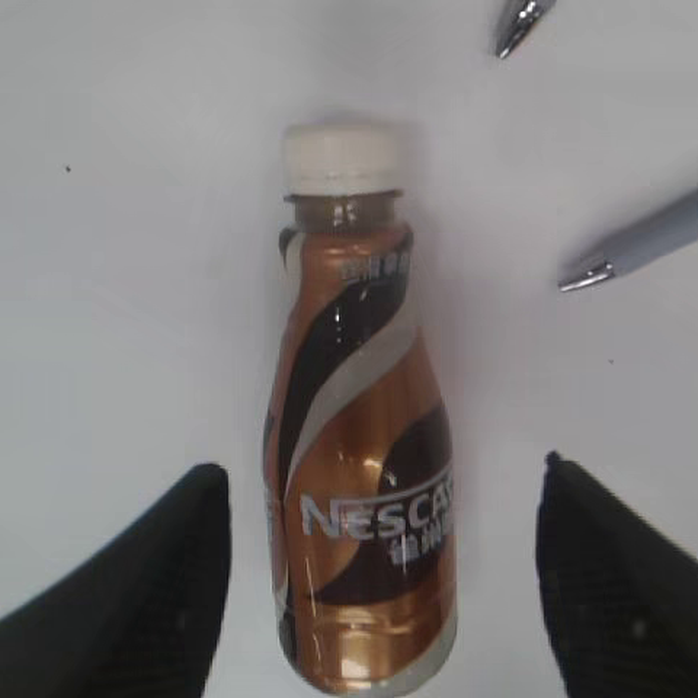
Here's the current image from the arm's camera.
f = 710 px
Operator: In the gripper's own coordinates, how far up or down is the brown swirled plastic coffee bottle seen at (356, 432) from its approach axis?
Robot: 0.9 inches down.
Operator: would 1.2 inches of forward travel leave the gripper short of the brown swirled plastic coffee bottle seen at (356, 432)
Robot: Yes.
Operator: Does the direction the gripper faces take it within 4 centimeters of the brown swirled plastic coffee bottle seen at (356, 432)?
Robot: Yes.
